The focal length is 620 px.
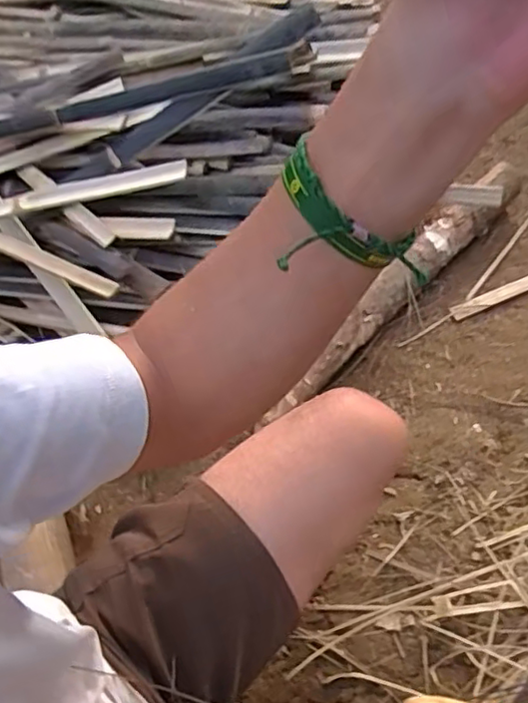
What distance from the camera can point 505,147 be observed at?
1219 mm

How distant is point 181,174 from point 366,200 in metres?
0.731

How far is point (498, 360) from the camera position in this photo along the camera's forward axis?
3.110 feet

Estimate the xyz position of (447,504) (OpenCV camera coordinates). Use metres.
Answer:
(0.257, 0.213, 0.823)

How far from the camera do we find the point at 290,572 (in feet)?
1.775

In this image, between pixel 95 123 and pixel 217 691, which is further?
pixel 95 123

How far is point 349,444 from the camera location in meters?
0.558

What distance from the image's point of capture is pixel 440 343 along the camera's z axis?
38.43 inches

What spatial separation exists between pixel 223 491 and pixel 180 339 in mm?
243

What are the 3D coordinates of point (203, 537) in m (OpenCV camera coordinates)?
(-0.054, 0.168, 0.542)

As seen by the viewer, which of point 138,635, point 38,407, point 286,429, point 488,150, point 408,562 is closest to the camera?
point 38,407

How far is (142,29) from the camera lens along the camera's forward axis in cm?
139.3

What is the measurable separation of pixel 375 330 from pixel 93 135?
53.5 cm

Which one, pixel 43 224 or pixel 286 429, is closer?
pixel 286 429

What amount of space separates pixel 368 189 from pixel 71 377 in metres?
0.165

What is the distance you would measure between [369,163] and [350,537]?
1.239 ft

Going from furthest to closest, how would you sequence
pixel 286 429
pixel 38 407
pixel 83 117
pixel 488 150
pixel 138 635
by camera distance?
1. pixel 488 150
2. pixel 83 117
3. pixel 286 429
4. pixel 138 635
5. pixel 38 407

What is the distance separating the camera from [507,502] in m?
0.805

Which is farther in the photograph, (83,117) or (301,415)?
(83,117)

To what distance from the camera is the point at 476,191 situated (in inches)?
39.81

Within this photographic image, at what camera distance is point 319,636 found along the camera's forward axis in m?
0.747

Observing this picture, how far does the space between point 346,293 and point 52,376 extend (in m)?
0.146

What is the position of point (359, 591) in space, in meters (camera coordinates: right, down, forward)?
(0.127, 0.320, 0.773)
